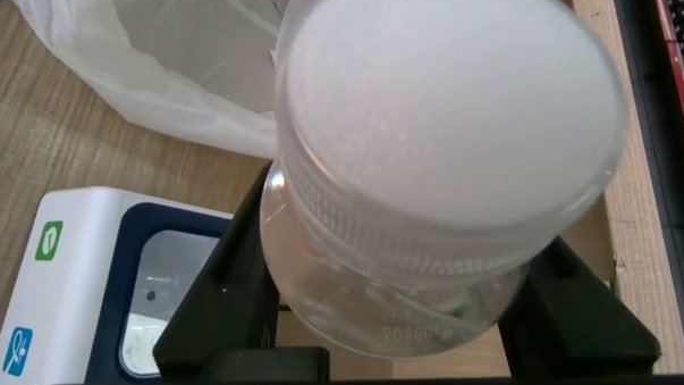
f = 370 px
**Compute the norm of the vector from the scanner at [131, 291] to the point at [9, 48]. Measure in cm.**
13.4

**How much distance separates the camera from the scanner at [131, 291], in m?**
0.159

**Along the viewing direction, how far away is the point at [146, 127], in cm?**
21.6

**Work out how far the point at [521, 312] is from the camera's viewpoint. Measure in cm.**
8.2

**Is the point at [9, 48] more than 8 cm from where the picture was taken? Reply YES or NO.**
YES

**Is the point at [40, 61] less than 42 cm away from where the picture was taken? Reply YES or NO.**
YES

